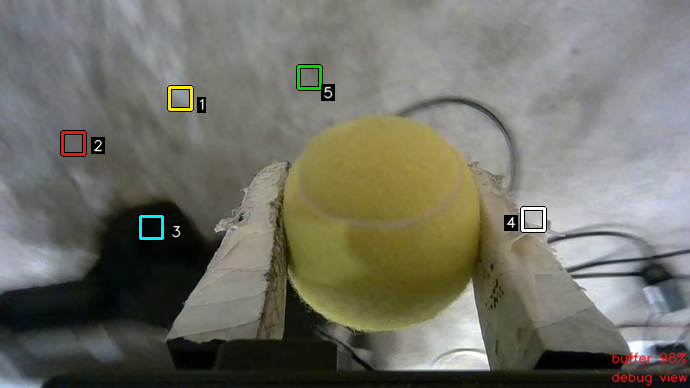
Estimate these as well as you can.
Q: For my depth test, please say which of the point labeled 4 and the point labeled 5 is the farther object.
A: the point labeled 4
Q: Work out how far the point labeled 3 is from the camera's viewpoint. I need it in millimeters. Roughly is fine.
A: 526 millimetres
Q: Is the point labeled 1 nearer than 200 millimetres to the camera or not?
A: nope
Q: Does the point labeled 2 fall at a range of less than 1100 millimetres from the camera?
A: yep
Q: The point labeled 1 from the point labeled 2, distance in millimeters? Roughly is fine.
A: 176 millimetres
